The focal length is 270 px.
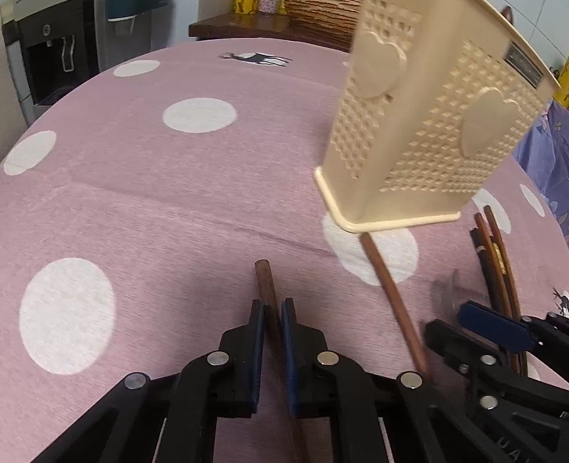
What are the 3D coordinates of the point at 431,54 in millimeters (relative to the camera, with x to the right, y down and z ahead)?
(58, -70, 77)

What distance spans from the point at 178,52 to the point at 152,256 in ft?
1.24

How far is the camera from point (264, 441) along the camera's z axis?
0.301ft

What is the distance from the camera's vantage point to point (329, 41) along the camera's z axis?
21.01 inches

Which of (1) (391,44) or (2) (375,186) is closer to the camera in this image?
(1) (391,44)

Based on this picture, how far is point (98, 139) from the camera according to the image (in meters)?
0.19

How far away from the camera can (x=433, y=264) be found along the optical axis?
0.554ft

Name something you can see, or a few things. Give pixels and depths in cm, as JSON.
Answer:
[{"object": "brown chopstick", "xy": [266, 284], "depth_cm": 13.6}, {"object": "holder", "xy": [426, 119], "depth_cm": 10.5}]

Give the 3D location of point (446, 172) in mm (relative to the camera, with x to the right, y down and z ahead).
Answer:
(103, -38, 146)

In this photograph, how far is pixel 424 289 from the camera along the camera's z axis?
155 mm

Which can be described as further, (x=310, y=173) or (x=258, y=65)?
(x=258, y=65)

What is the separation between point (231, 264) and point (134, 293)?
0.06 m

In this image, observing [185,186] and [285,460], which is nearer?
[285,460]

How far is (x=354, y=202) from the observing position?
0.516ft

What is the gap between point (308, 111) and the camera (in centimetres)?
26.1

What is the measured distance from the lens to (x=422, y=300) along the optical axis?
0.491 ft

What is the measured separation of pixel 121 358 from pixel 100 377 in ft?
0.05

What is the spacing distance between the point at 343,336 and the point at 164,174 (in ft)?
0.51
